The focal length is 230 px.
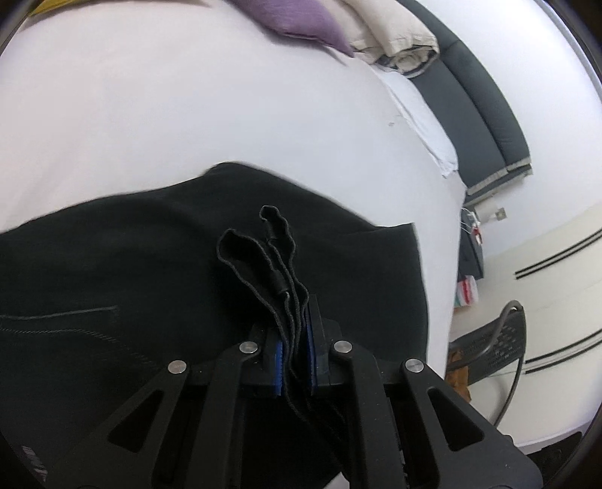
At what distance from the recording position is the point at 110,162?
12.7cm

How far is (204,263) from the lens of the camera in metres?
0.130

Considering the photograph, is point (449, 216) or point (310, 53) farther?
point (449, 216)

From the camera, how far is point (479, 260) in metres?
1.225

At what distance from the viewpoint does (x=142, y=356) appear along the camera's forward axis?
3.61 inches

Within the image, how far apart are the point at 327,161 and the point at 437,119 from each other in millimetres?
1329

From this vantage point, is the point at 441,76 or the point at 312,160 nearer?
the point at 312,160

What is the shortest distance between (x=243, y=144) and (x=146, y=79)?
142mm

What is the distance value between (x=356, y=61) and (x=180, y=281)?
1.151 metres

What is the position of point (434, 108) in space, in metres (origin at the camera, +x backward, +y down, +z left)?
(-1.089, -0.839, -0.849)

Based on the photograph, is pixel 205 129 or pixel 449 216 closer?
pixel 205 129

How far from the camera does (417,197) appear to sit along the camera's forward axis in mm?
499

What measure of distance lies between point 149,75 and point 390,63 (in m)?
1.275

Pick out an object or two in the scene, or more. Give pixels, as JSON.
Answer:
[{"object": "dark grey padded headboard", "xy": [478, 97]}]

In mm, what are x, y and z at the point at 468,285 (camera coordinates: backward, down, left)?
(-1138, 258, -1053)

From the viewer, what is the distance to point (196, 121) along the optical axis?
18.9 cm

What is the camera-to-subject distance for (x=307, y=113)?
12.57 inches

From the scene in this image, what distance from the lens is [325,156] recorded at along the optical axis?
299mm
